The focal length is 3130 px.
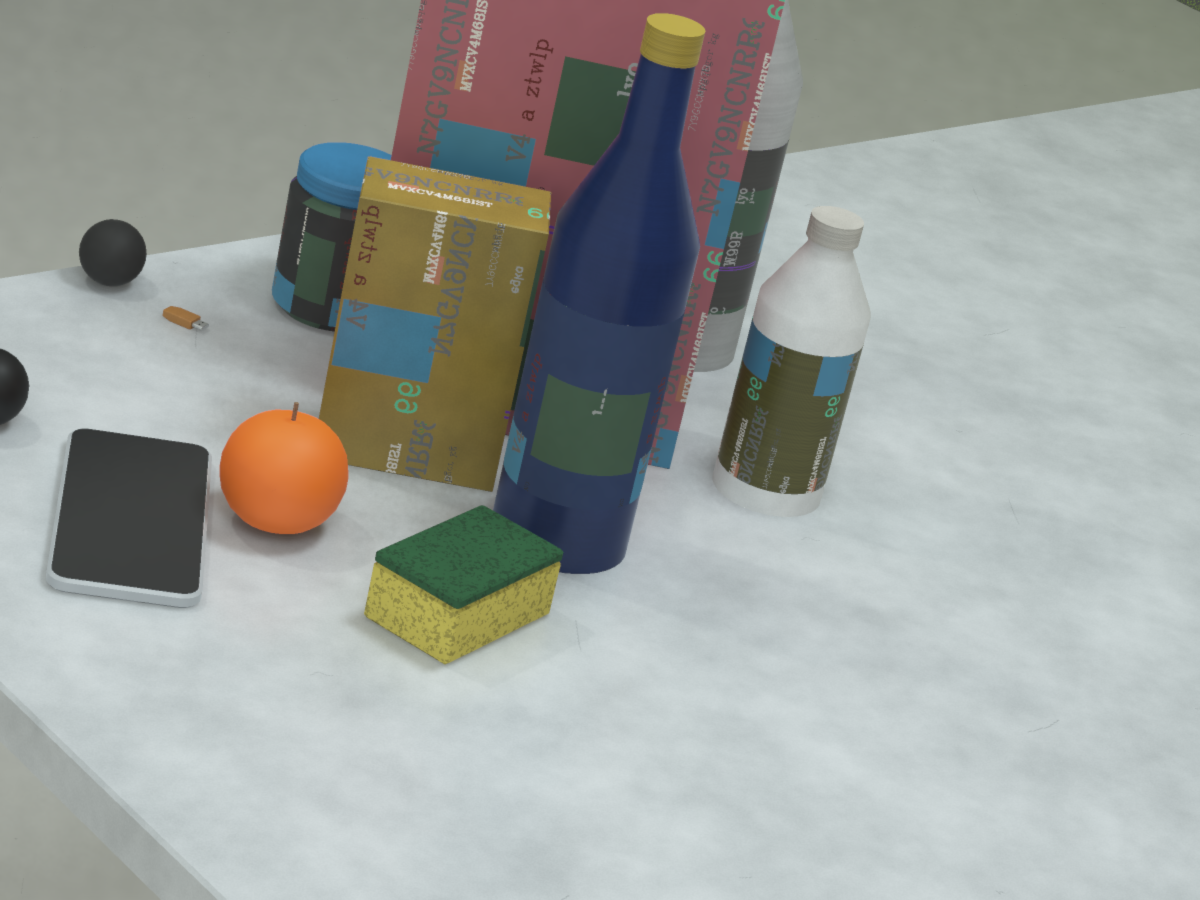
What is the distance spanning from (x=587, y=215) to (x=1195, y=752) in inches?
16.80

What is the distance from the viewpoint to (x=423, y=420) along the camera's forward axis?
1716 mm

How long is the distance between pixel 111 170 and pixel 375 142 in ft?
1.272

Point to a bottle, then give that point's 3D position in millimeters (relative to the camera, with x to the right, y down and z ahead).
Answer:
(608, 322), at (4, -65, 1605)

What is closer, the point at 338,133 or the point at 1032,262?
the point at 1032,262

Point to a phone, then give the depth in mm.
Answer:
(131, 519), 1614 mm

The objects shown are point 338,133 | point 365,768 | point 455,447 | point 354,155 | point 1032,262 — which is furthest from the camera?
point 338,133

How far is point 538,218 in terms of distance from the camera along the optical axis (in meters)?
1.677

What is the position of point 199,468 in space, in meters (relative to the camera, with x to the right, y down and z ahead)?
(-0.214, 0.010, 1.676)

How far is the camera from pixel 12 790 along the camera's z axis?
2604mm

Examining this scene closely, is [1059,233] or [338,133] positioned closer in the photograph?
[1059,233]

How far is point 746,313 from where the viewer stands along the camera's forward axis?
2.018m

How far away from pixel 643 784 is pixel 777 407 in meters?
0.313

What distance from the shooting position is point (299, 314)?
186.5 centimetres

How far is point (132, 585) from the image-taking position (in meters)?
1.558

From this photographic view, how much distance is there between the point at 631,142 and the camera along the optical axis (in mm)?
1586

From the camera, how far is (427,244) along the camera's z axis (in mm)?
1667

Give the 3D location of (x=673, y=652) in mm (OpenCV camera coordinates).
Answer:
(38, 105, 1625)

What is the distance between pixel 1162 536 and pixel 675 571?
33.4cm
